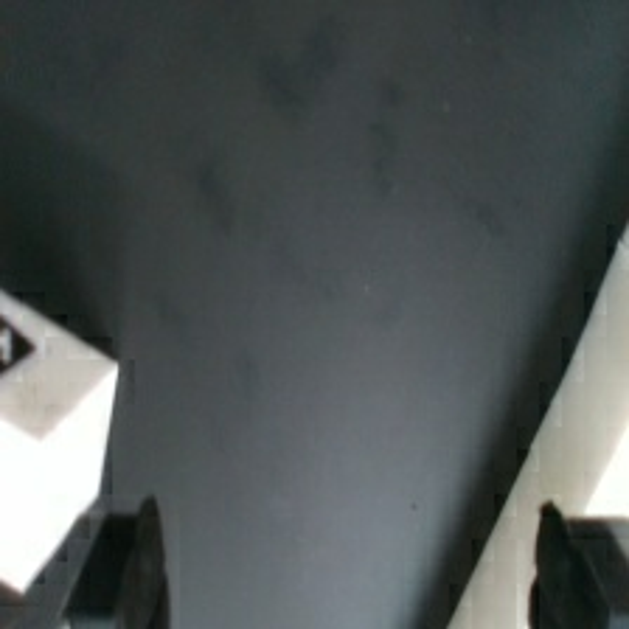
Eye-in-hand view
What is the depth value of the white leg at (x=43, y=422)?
approx. 136mm

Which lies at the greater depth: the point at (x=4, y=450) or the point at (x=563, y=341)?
the point at (x=563, y=341)

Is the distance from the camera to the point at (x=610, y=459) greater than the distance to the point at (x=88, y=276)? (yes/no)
no

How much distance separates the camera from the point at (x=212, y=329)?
approx. 161mm

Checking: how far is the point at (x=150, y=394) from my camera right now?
approx. 167mm

